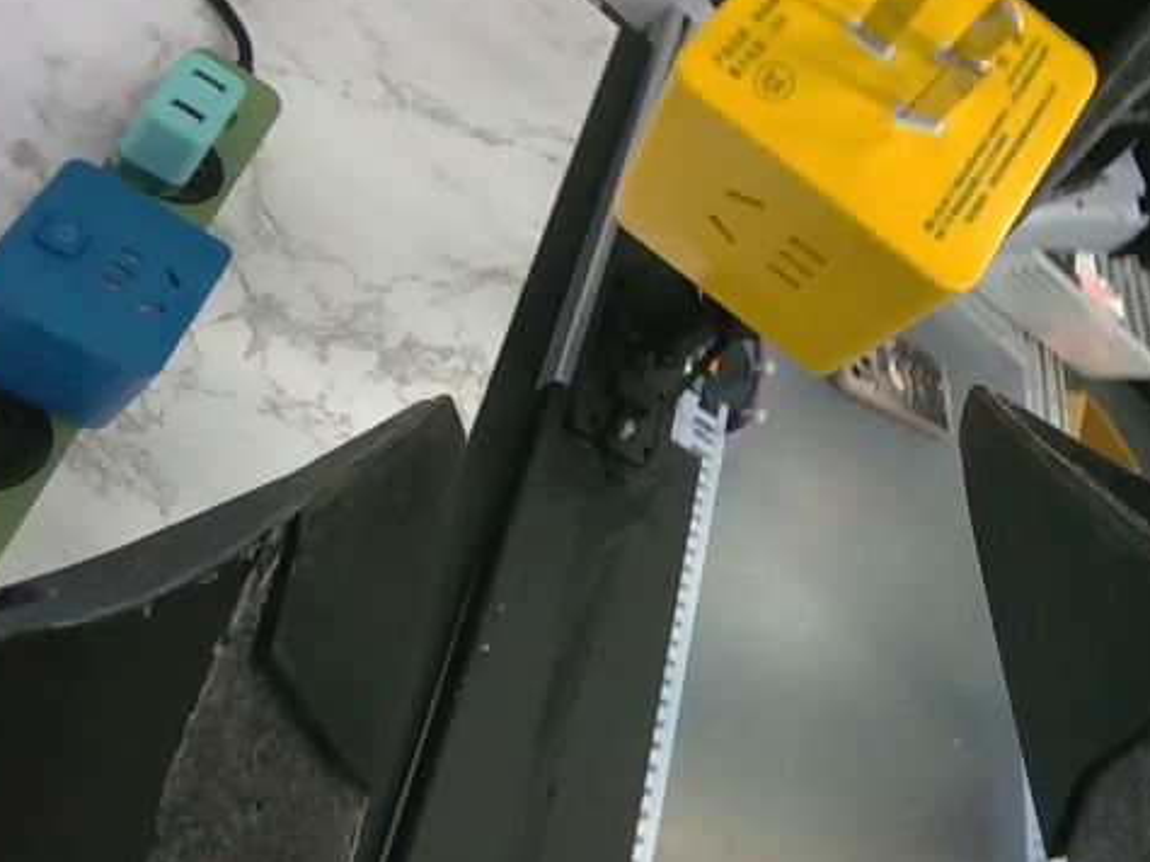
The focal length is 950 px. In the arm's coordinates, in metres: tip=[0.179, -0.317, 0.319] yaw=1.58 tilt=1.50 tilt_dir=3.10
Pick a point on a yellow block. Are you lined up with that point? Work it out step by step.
Yellow block: at (795, 177)
Going straight down, the gripper lands at: (150, 712)
Gap right in the picture: about -0.006 m (measured parallel to the ground, though from here the point appears right of the landing spot)
Gap up in the picture: about 0.028 m
Picture right, in the arm's axes = (cos(yaw), sin(yaw)) = (cos(1.58), sin(1.58)) = (-0.009, 1.000)
Picture up, in the arm's axes = (-sin(yaw), cos(yaw)) = (-1.000, -0.009)
Move = gap right * picture right + gap up * picture up = -0.006 * (-0.009, 1.000) + 0.028 * (-1.000, -0.009) = (-0.028, -0.006) m
Goal = tip + move = (0.179, -0.317) + (-0.028, -0.006) = (0.151, -0.323) m
Distance to move = sqrt((-0.028)^2 + (-0.006)^2) = 0.029 m
Lined up (within 0.02 m)? 0.029 >= 0.02, so no
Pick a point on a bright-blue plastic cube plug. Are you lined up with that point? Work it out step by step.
Bright-blue plastic cube plug: at (81, 303)
Going straight down, the gripper lands at: (150, 712)
Gap right in the picture: about -0.076 m
Gap up in the picture: about 0.097 m
Picture right, in the arm's axes = (cos(yaw), sin(yaw)) = (cos(1.58), sin(1.58)) = (-0.009, 1.000)
Picture up, in the arm's axes = (-sin(yaw), cos(yaw)) = (-1.000, -0.009)
Move = gap right * picture right + gap up * picture up = -0.076 * (-0.009, 1.000) + 0.097 * (-1.000, -0.009) = (-0.096, -0.077) m
Goal = tip + move = (0.179, -0.317) + (-0.096, -0.077) = (0.083, -0.394) m
Distance to move = sqrt((-0.096)^2 + (-0.077)^2) = 0.123 m
Lined up (within 0.02 m)? 0.123 >= 0.02, so no
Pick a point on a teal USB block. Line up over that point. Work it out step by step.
Teal USB block: at (199, 98)
Going straight down, the gripper lands at: (150, 712)
Gap right in the picture: about -0.068 m (measured parallel to the ground, though from here the point appears right of the landing spot)
Gap up in the picture: about 0.204 m
Picture right, in the arm's axes = (cos(yaw), sin(yaw)) = (cos(1.58), sin(1.58)) = (-0.009, 1.000)
Picture up, in the arm's axes = (-sin(yaw), cos(yaw)) = (-1.000, -0.009)
Move = gap right * picture right + gap up * picture up = -0.068 * (-0.009, 1.000) + 0.204 * (-1.000, -0.009) = (-0.203, -0.070) m
Goal = tip + move = (0.179, -0.317) + (-0.203, -0.070) = (-0.024, -0.387) m
Distance to move = sqrt((-0.203)^2 + (-0.070)^2) = 0.215 m
Lined up to begin with (within 0.02 m)? 0.215 >= 0.02, so no
